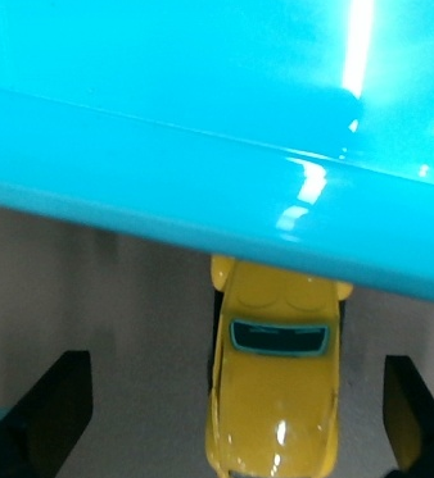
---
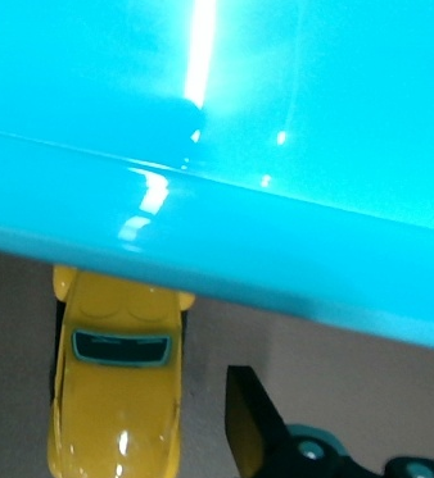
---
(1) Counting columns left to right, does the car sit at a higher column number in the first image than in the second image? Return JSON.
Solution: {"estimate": "yes"}
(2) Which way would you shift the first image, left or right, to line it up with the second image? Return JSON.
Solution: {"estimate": "left"}
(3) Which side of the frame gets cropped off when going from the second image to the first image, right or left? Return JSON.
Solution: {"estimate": "right"}
